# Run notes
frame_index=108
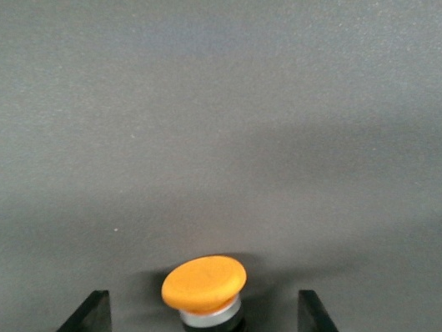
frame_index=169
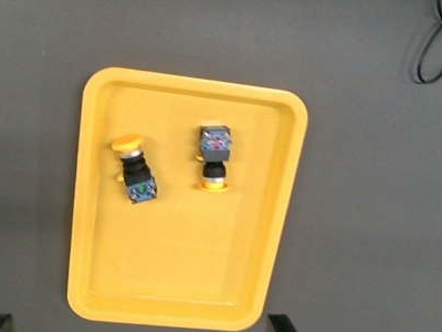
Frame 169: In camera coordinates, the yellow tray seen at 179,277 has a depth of 59.5 centimeters.
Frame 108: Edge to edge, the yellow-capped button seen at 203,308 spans 4.0 centimeters.
